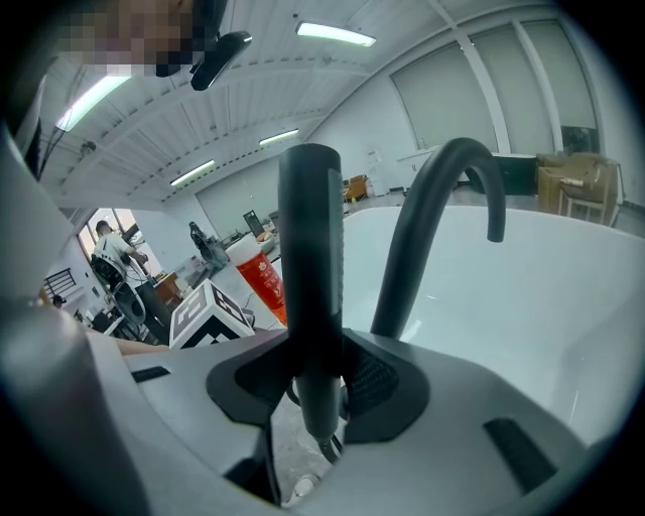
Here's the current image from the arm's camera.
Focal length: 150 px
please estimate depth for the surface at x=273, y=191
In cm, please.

Approx. 498.0 centimetres

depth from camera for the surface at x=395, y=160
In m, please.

Approx. 2.894 metres

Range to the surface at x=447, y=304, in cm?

Approx. 58.2 centimetres

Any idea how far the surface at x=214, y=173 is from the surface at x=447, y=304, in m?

Approx. 5.995 metres

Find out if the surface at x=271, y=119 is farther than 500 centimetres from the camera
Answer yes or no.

No

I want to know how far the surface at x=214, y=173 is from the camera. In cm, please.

Approx. 390.4 centimetres

